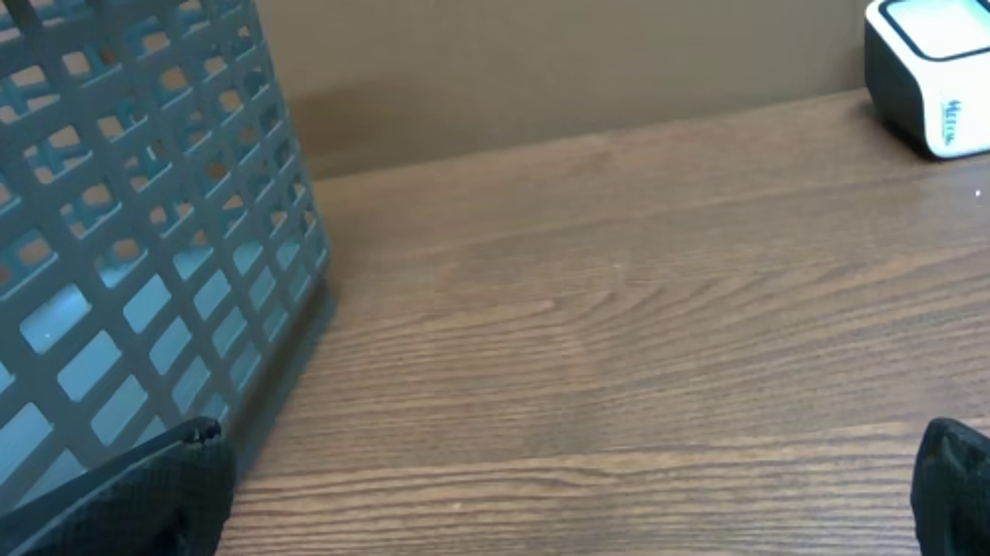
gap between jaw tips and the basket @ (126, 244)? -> 0.246 metres
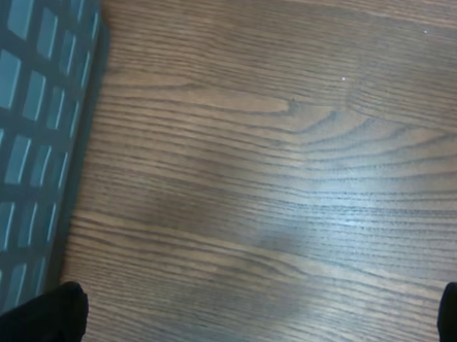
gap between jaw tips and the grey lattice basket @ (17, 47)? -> 0.169 metres
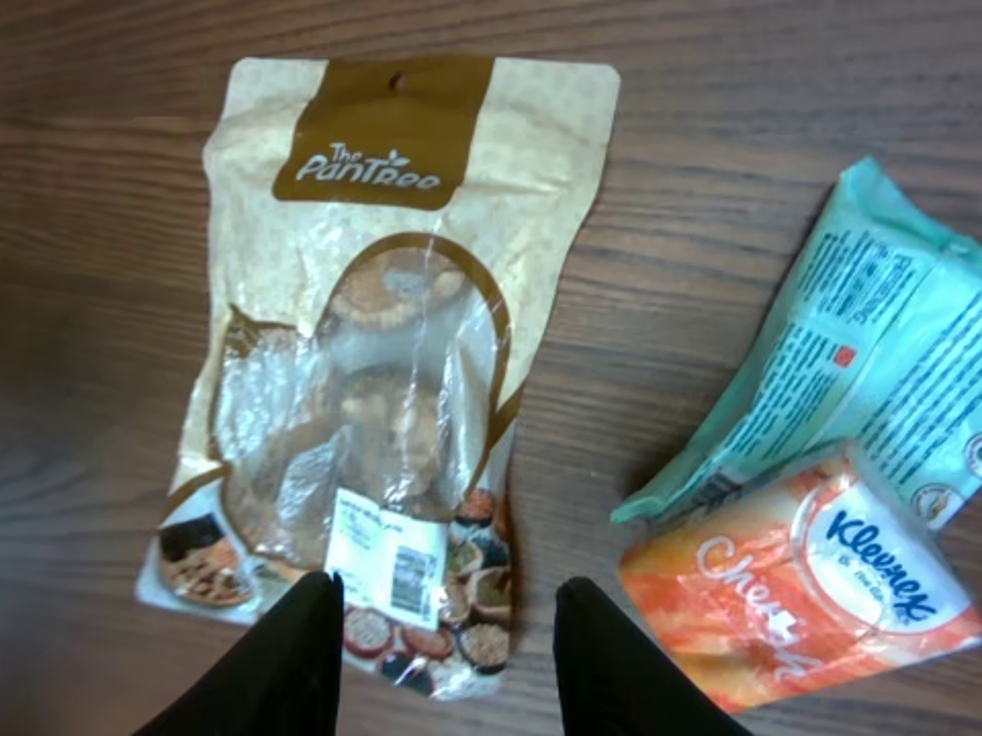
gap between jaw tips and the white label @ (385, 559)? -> 0.143 metres
